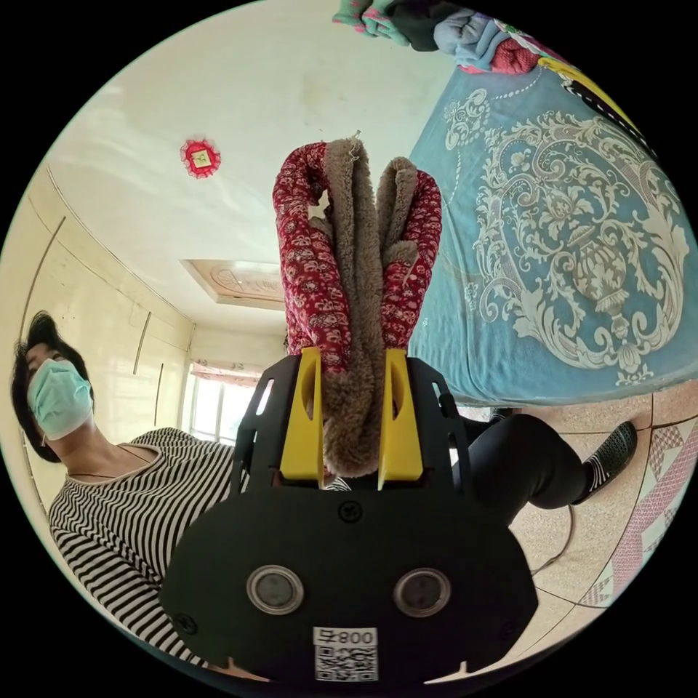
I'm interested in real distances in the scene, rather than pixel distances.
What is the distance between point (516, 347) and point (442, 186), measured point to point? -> 54.8 cm
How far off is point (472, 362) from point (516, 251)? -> 20.7 cm
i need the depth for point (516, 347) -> 23.5 cm
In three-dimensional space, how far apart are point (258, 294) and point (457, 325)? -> 276.1 cm
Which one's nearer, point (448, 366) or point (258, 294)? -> Point (448, 366)
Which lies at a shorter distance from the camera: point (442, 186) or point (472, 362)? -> Point (472, 362)
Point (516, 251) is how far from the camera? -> 23.3 cm
